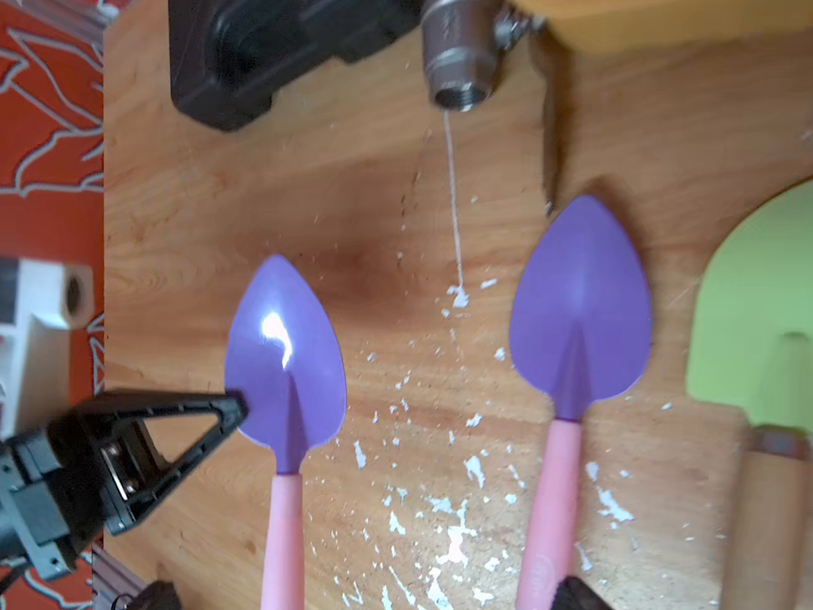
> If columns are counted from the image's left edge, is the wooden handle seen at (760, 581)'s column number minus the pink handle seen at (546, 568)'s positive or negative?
Positive
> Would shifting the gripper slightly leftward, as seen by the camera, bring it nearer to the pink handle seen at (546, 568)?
No
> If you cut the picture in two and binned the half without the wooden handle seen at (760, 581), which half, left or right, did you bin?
Left
